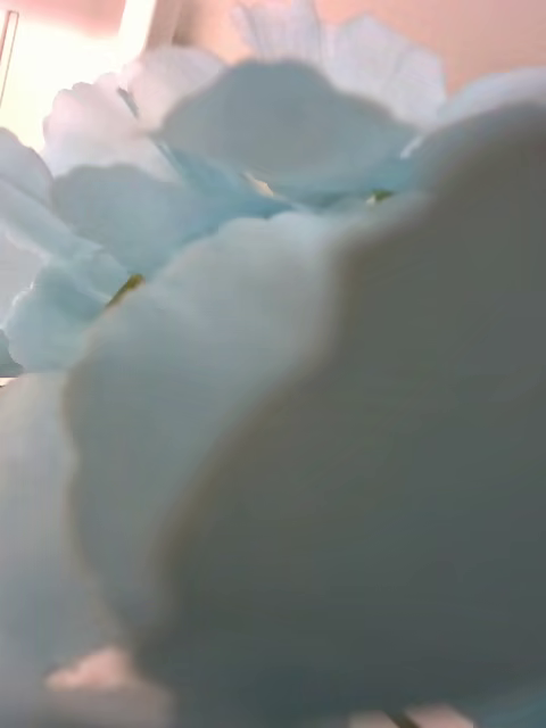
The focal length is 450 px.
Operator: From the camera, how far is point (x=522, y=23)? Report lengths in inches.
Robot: 9.2 inches
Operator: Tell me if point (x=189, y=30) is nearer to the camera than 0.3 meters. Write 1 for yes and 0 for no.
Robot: 1
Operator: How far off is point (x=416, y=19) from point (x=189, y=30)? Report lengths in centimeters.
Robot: 11.8 centimeters
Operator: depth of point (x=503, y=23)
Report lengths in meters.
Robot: 0.233 meters
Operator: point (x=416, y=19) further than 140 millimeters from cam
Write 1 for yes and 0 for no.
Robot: 1
